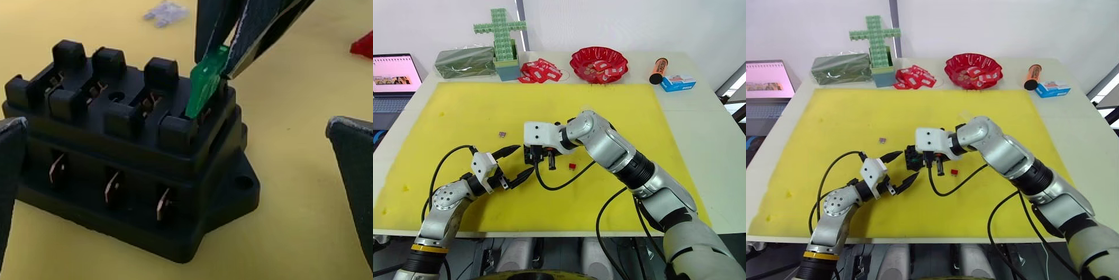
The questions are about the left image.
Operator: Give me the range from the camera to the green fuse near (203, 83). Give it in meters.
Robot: Estimated at 0.114 meters.
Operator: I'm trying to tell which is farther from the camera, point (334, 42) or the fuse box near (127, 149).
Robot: Farther: point (334, 42)
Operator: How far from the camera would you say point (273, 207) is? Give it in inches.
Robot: It's about 5.2 inches away.
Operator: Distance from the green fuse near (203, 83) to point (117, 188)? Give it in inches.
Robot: 1.5 inches
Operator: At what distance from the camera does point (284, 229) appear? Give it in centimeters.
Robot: Maybe 12.6 centimeters.
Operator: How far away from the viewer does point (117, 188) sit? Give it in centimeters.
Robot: The depth is 12.5 centimeters.
